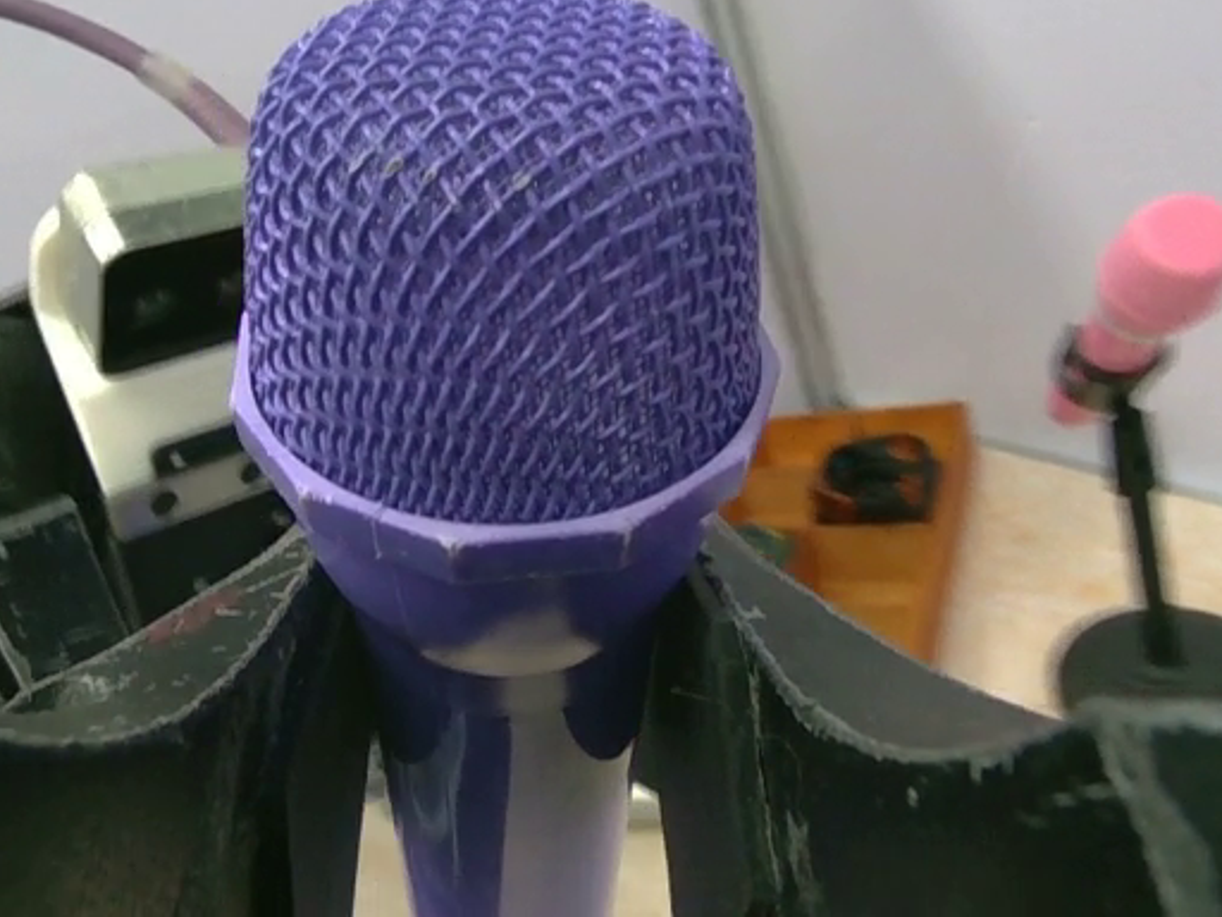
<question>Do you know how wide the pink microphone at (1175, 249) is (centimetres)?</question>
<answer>approx. 4.4 centimetres</answer>
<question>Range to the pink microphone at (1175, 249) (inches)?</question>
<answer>approx. 15.0 inches</answer>
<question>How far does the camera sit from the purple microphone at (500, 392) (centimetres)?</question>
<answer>approx. 7.7 centimetres</answer>
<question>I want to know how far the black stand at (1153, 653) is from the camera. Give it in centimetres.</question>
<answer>approx. 54.0 centimetres</answer>
